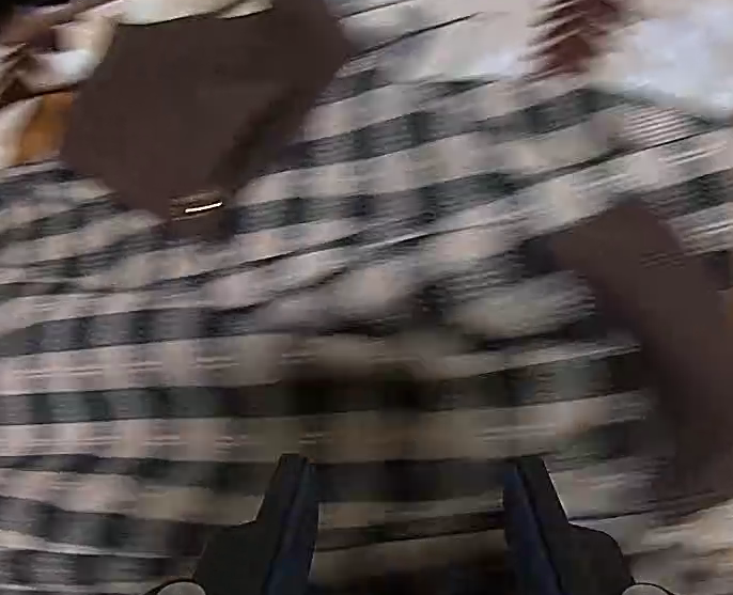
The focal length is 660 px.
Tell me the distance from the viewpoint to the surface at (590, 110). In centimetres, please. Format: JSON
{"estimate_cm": 22.8}
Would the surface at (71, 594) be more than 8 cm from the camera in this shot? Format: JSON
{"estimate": true}
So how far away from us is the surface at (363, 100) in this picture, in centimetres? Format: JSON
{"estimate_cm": 25.2}
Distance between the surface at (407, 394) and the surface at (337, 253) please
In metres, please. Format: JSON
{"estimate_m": 0.060}
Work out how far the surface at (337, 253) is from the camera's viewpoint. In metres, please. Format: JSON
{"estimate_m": 0.218}
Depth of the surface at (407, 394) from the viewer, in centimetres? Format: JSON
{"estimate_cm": 18.1}
